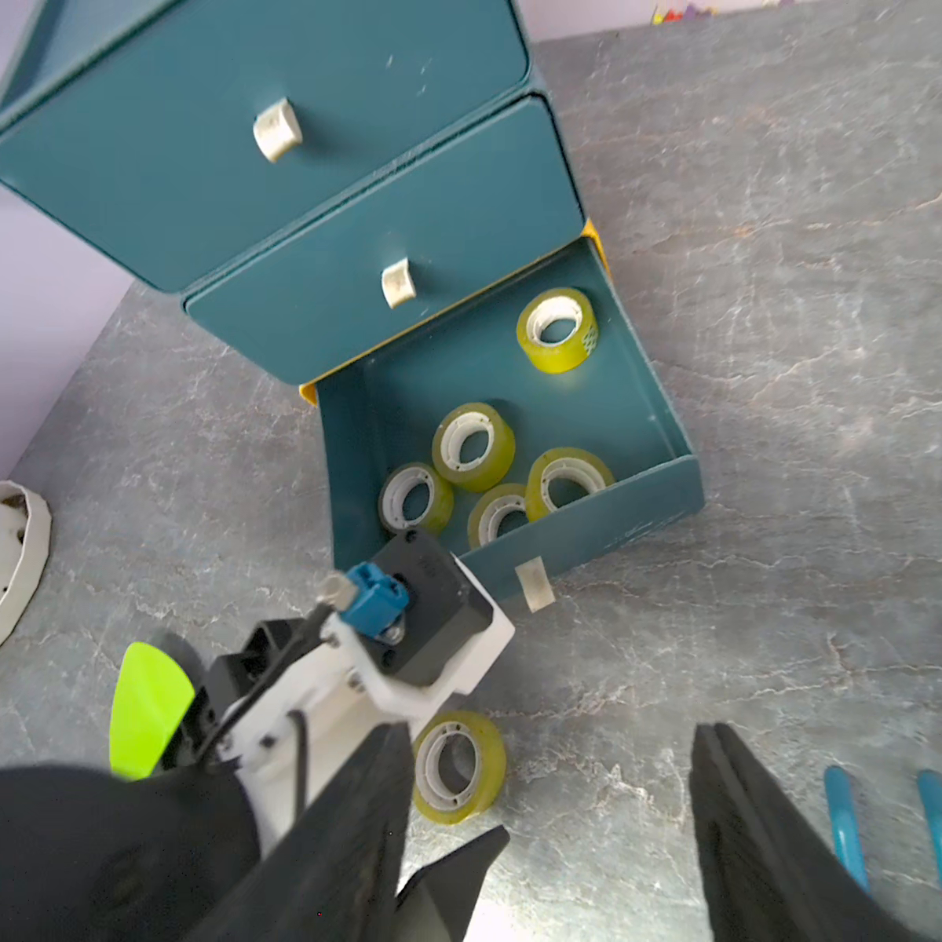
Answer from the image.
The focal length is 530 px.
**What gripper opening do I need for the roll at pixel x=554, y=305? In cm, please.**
Approximately 4.7cm.

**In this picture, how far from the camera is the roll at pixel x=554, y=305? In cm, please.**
Approximately 33.7cm.

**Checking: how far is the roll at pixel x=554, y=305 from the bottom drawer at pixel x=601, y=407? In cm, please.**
Approximately 7.1cm.

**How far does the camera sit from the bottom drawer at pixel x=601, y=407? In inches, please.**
Approximately 12.5in.

